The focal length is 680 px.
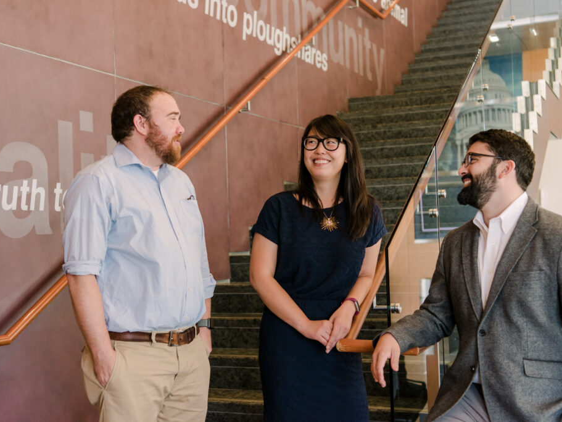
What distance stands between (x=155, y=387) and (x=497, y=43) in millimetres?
4520

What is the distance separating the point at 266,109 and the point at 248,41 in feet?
1.99

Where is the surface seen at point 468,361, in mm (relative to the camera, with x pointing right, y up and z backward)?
(568, -454, -2073)

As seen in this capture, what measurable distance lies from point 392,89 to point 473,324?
676cm

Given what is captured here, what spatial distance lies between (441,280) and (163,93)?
115 cm

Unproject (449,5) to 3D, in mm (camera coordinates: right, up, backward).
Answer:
(2699, 3294, -10964)

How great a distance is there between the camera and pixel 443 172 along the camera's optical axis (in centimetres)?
358

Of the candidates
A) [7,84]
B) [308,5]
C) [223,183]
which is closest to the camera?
[7,84]

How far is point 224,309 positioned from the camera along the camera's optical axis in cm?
479

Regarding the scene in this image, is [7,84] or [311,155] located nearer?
[311,155]

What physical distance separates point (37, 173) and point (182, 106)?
150 cm

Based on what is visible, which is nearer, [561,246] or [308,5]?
[561,246]

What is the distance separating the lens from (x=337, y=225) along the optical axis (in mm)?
2450

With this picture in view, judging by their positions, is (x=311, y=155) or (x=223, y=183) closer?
(x=311, y=155)

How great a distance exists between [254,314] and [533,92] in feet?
10.7

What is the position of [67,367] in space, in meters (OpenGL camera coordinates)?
(-1.11, -0.81, -3.51)

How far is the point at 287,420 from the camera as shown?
93.0 inches

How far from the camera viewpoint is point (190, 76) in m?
4.80

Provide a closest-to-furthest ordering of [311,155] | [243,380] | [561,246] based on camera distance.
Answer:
[561,246] → [311,155] → [243,380]

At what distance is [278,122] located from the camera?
6.01 meters

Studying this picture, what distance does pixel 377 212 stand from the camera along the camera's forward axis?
2525 mm

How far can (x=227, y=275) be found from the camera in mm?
5165

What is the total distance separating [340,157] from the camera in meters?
2.46
